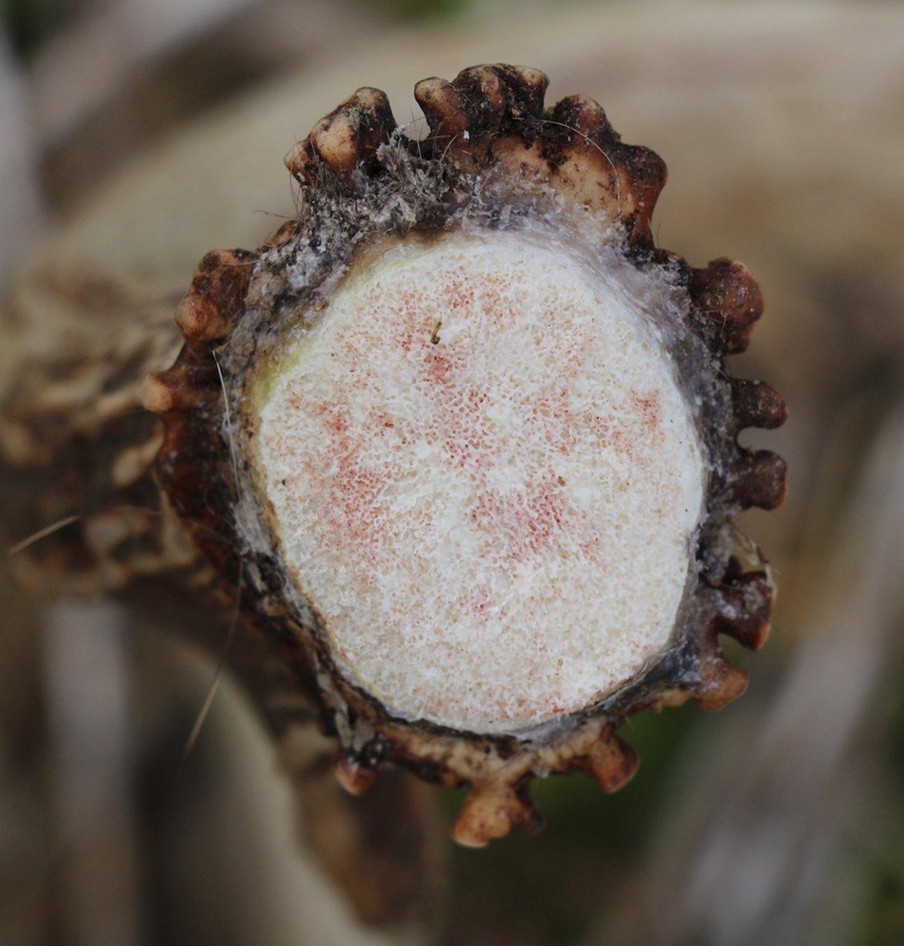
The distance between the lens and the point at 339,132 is 9.6 cm.
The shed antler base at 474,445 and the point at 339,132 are 2.2 cm apart.
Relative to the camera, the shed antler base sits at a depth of 9.9 cm.
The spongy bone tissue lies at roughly 9.9 cm from the camera.
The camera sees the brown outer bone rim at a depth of 10.2 cm.
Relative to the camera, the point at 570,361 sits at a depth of 9.8 cm.
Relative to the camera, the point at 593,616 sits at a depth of 10.0 cm.
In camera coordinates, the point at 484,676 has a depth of 10.0 cm.
